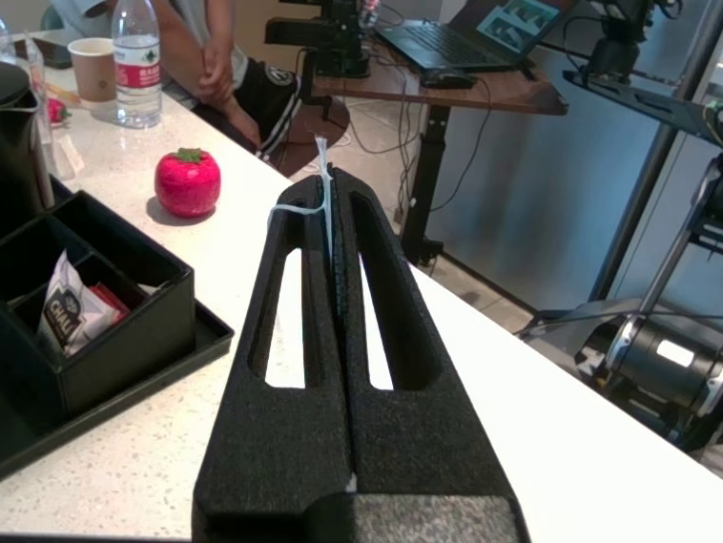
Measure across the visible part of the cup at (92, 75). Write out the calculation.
Real span ≈ 9.3 cm
Opposite edges: (91, 38), (93, 101)
Span in the image = √((93 - 91)² + (101 - 38)²) = 63 px
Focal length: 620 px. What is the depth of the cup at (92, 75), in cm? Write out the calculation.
Depth = focal length · real span / span in the image = 620 · 9.3 / 63 = 91.5 cm
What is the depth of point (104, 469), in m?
0.425
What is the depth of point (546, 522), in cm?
41.0
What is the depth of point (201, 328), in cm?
53.3
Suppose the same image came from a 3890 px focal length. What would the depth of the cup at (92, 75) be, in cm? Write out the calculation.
Depth = focal length · real span / span in the image = 3890 · 9.3 / 63 = 574.2 cm
